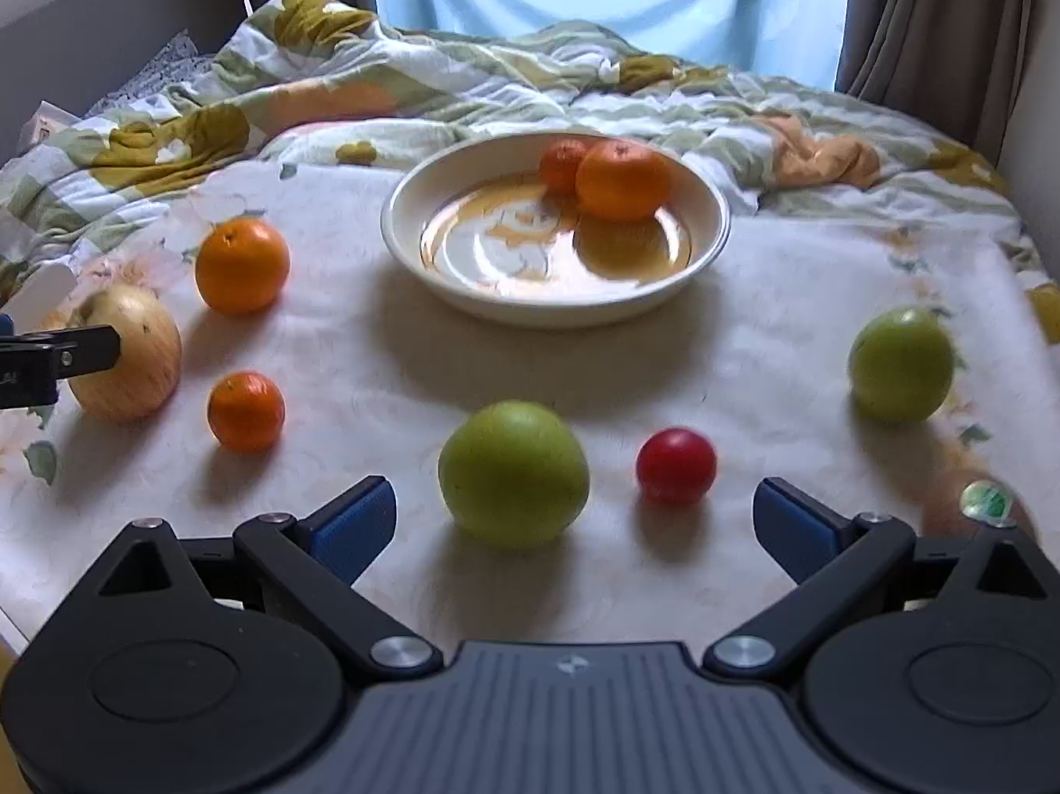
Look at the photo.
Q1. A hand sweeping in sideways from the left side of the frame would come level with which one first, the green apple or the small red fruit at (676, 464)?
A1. the green apple

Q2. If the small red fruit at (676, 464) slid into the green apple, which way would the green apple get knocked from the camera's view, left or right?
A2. left

